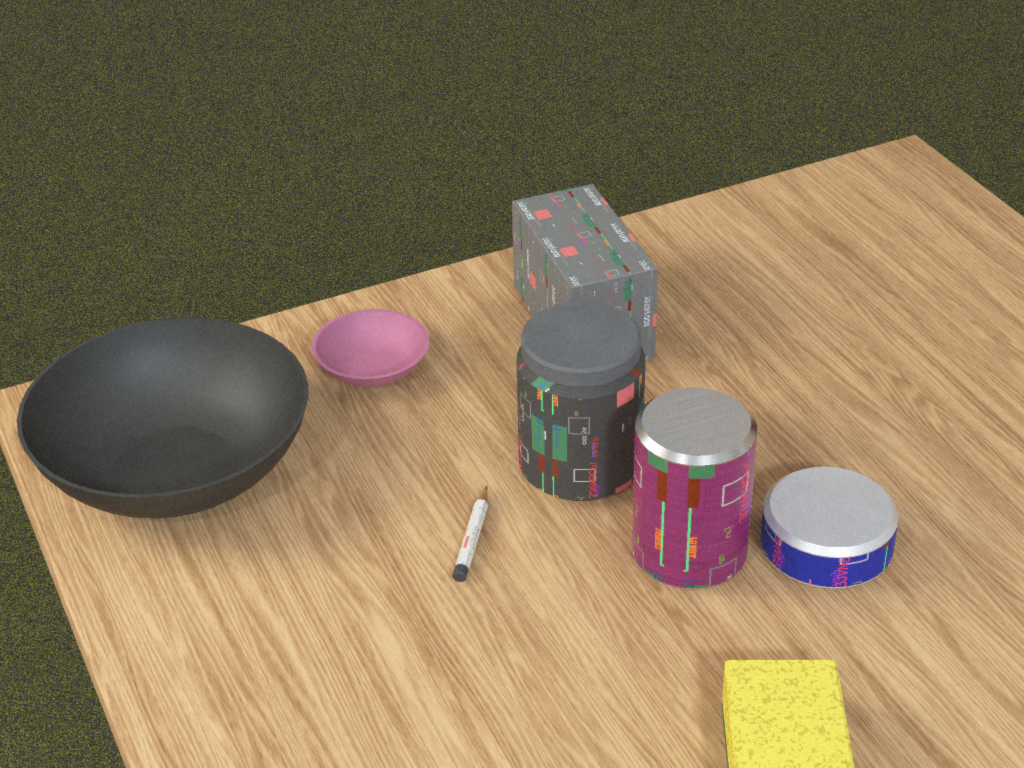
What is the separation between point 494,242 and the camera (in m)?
2.686

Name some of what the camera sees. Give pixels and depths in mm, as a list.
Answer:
- pencil (471, 538): 1161 mm
- box (582, 258): 1286 mm

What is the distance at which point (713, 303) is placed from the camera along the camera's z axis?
1.378 meters

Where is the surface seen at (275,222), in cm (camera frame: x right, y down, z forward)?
(-36.1, -24.7, 274.3)

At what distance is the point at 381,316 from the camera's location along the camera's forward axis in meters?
1.339

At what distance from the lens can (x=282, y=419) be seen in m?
1.235

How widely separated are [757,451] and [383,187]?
5.447 ft

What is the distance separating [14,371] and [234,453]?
131.3 cm

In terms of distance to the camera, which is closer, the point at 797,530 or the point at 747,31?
the point at 797,530

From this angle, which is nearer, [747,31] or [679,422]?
[679,422]

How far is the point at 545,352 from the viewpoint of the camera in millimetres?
1146

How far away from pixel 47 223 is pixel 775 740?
201.6 centimetres

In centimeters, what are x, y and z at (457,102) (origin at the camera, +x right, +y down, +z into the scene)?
(-9.2, -47.4, 302.7)

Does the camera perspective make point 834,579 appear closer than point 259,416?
Yes

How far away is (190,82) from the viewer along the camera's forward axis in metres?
3.103

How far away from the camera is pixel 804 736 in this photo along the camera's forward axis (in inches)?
38.79

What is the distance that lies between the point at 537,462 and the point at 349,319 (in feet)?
0.740

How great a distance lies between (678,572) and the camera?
112.0 cm
